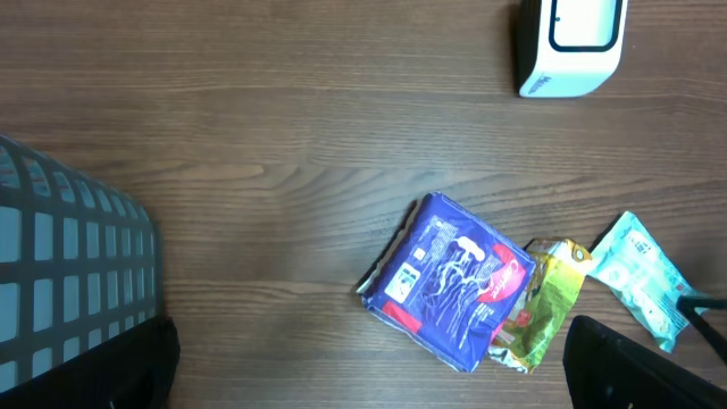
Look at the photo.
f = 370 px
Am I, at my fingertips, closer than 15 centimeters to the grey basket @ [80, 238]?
no
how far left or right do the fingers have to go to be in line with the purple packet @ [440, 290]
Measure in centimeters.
6.8 to the right
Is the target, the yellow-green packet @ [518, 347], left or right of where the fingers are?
right
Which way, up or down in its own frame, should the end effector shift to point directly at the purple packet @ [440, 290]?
down
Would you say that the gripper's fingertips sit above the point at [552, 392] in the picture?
yes
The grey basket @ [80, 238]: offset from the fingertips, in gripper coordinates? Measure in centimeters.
18.0 to the left, 4.7 down, 12.7 forward
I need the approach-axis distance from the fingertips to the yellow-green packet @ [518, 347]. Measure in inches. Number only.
7.0
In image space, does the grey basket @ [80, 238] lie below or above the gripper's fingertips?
above
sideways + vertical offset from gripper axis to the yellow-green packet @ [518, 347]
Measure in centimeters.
14.3 to the right, 19.6 down
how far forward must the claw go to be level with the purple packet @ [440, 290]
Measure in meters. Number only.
0.198
